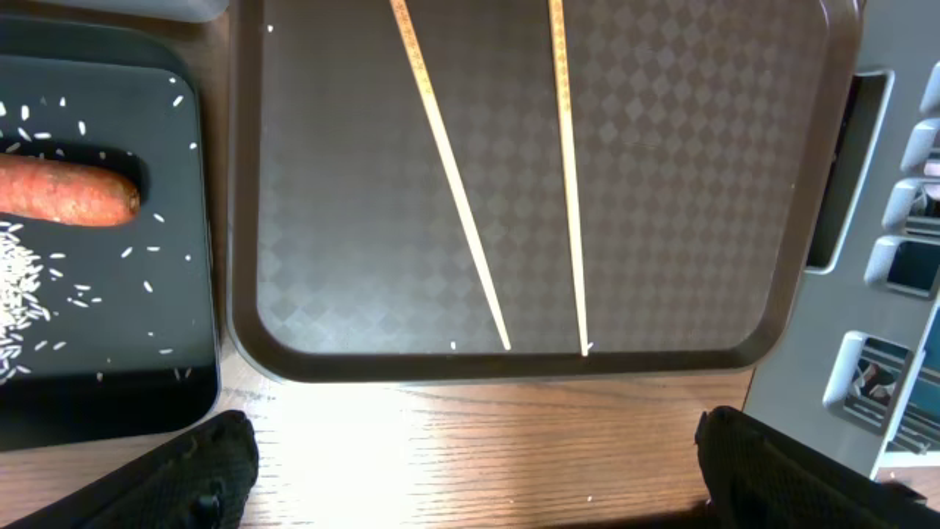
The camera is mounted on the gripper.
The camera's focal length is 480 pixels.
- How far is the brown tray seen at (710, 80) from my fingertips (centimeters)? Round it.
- 33 centimeters
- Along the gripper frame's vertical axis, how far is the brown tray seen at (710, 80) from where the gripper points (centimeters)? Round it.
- 4 centimeters up
